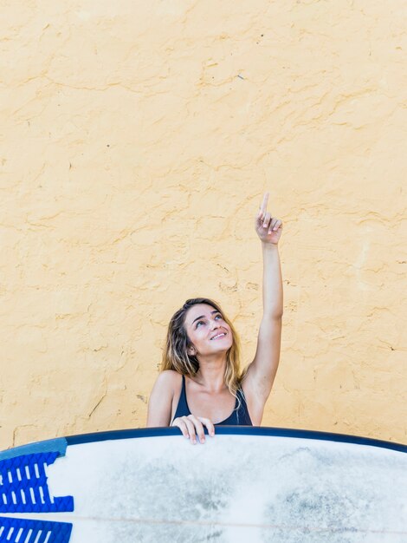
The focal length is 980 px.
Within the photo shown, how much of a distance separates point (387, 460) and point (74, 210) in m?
1.74

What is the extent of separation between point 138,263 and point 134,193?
28cm

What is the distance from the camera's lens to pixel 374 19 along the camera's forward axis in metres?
3.99

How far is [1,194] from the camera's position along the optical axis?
3.90 metres

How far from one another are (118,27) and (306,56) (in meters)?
0.78

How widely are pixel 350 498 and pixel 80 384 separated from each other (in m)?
1.47

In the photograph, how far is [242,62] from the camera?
3986mm

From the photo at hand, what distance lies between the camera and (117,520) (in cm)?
261

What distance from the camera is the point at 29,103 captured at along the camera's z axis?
3.96m

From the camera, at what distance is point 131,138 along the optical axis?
3.96m

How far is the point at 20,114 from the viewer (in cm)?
395

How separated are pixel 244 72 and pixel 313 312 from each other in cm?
102

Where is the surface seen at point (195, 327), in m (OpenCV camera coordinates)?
(-0.03, 0.18, 3.22)

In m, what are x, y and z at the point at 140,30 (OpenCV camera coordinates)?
(-0.26, -0.98, 4.00)

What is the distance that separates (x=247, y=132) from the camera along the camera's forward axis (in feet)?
13.0

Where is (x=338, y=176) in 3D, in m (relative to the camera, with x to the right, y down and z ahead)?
(0.54, -0.38, 3.95)

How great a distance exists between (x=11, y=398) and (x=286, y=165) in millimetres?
1432

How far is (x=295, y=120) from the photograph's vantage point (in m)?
3.96
